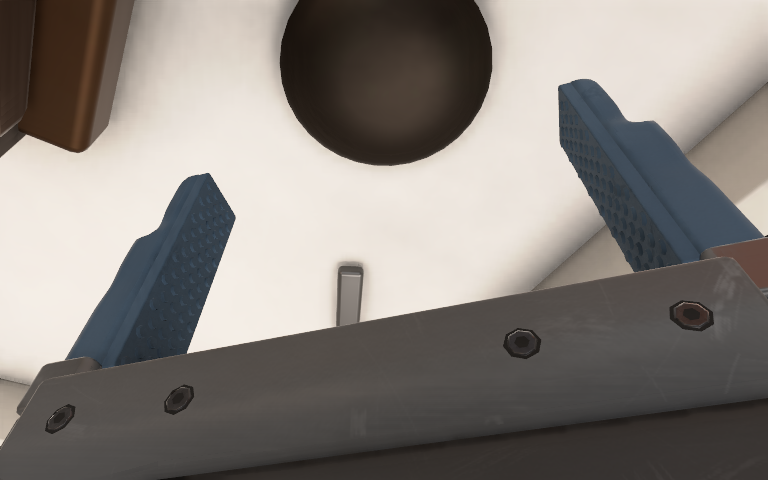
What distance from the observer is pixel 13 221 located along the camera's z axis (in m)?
0.265

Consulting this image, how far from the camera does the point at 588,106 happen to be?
0.124 meters

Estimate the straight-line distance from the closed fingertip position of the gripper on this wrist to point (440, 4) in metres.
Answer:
0.071

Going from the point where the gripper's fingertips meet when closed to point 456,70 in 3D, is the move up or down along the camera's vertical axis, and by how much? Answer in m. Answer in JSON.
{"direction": "up", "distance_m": 0.043}

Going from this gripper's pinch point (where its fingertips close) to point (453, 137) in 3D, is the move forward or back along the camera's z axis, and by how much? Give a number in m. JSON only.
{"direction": "forward", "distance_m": 0.065}

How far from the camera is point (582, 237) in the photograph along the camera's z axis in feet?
0.914

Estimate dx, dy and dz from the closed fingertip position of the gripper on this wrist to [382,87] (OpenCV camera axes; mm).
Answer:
(0, -37, 44)

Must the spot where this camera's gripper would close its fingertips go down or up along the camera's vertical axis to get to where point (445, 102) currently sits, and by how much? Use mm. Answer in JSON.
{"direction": "up", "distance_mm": 32}

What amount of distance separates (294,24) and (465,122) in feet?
0.271

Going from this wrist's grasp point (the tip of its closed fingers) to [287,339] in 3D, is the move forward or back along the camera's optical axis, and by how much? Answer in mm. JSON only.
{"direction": "back", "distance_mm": 79}

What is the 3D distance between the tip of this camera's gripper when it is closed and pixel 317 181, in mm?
104

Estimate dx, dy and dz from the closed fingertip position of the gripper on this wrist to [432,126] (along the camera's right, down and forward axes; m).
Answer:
(0.023, -0.024, 0.058)

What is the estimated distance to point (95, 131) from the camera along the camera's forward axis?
206 mm

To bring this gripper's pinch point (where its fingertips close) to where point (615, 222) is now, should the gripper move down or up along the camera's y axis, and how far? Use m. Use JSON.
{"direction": "down", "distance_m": 0.023}

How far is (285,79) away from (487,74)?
0.085 metres

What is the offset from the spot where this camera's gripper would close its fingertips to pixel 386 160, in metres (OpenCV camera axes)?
(0.002, -0.011, 0.071)

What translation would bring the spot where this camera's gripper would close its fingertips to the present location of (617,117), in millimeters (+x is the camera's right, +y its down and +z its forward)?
(59, -4, -36)

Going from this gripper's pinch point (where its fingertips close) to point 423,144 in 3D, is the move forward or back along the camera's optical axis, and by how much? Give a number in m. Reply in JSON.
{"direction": "forward", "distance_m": 0.065}

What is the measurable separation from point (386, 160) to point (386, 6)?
68 millimetres

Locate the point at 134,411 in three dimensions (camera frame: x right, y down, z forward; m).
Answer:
(-0.037, 0.026, 0.071)
